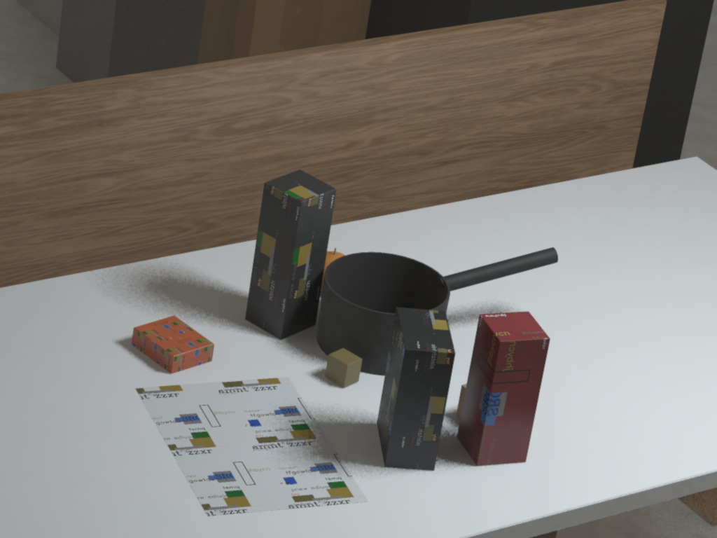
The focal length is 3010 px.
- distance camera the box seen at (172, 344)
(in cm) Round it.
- Around 392 centimeters.
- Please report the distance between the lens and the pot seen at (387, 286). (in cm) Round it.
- Around 410 centimeters.
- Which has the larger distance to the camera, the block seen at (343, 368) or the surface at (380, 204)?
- The surface at (380, 204).
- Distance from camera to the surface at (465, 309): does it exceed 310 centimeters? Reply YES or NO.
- YES.
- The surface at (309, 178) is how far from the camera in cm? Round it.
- Around 398 centimeters.
